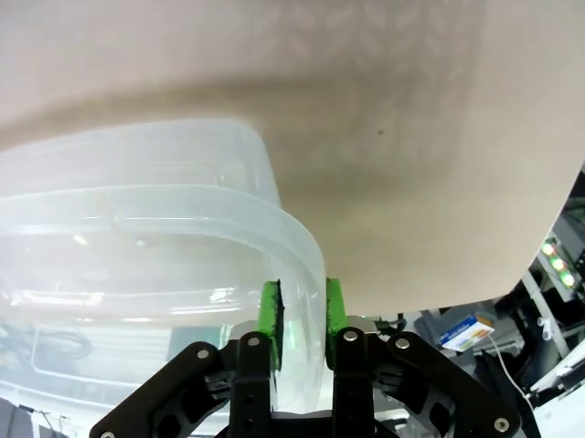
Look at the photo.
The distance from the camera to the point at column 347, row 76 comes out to 14.7 centimetres.
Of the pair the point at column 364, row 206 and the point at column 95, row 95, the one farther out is the point at column 364, row 206.
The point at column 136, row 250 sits 21.0 centimetres from the camera.
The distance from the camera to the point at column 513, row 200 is 20.7 centimetres.
